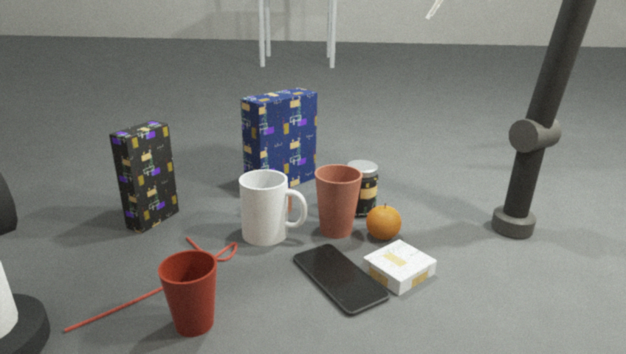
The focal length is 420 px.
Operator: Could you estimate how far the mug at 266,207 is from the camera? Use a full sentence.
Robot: The camera sees the mug at 266,207 at a depth of 27.0 inches.
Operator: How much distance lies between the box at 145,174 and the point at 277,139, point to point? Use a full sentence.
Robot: A straight line from the box at 145,174 to the point at 277,139 would be 10.3 inches long.
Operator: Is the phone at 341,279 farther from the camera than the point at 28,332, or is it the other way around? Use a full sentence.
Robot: When the phone at 341,279 and the point at 28,332 are compared by camera distance, the farther is the phone at 341,279.
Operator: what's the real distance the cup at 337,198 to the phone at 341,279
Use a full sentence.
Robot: A string stretched from the cup at 337,198 to the phone at 341,279 would measure 5.4 inches.
